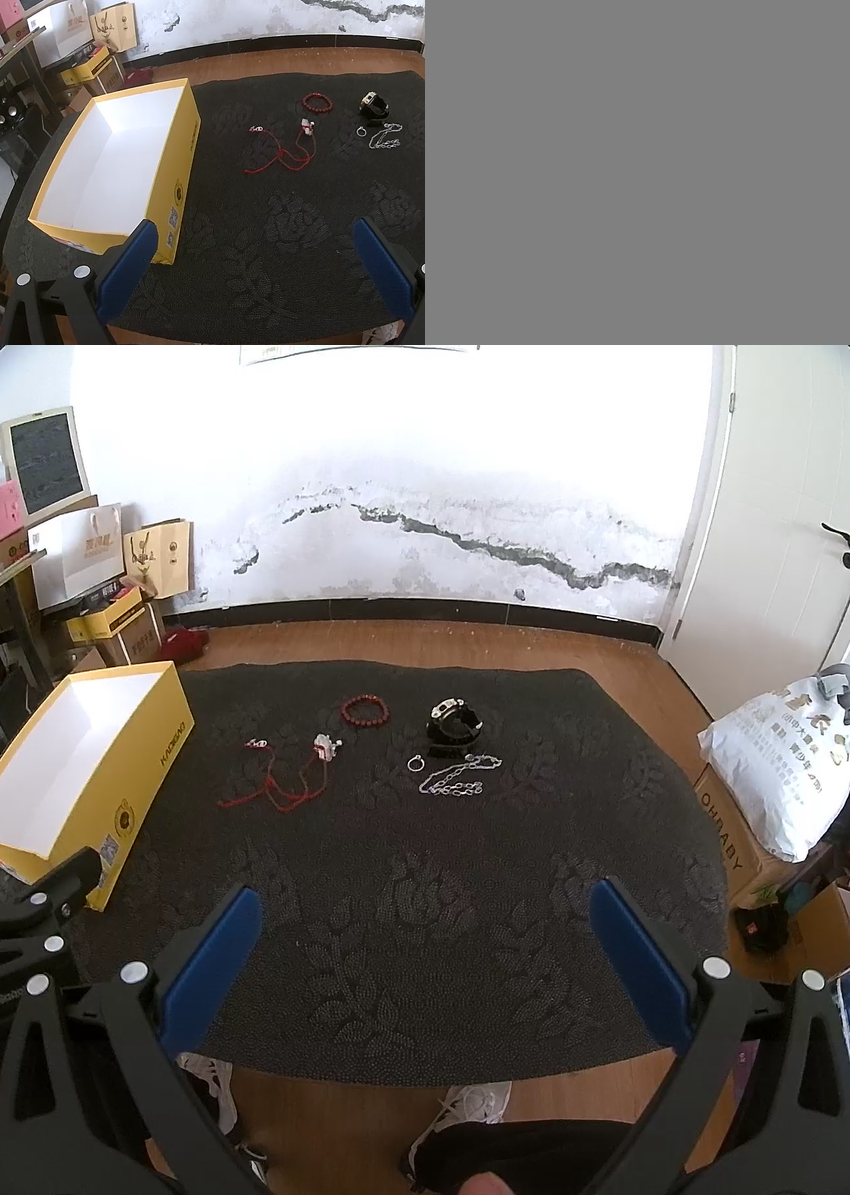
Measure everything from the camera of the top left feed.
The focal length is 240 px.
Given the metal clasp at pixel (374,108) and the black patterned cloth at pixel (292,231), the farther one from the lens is the metal clasp.
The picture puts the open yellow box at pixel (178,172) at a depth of 0.365 meters.
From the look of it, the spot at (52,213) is 0.366 meters from the camera.
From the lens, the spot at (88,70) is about 1.200 meters away.
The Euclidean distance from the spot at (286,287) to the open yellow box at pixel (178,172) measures 0.225 meters.
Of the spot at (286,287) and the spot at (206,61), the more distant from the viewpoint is the spot at (206,61).
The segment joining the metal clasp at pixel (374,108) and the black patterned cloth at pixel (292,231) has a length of 0.305 meters.
